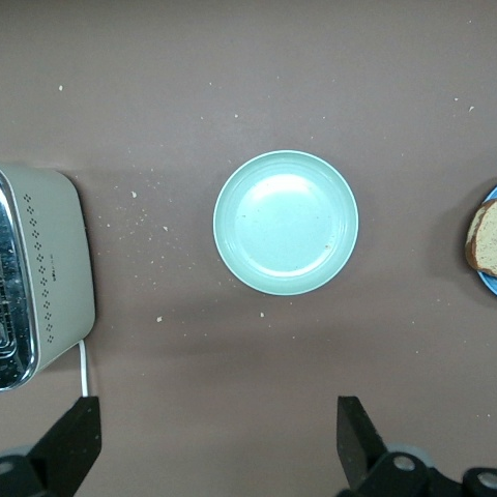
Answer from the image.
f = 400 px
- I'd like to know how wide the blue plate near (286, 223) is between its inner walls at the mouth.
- 0.186 metres
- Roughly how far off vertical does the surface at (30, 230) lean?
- 2 deg
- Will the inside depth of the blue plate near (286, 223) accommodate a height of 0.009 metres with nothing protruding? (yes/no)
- yes
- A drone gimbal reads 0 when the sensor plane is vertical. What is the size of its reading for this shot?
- 83 deg
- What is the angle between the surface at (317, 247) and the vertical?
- 89 deg
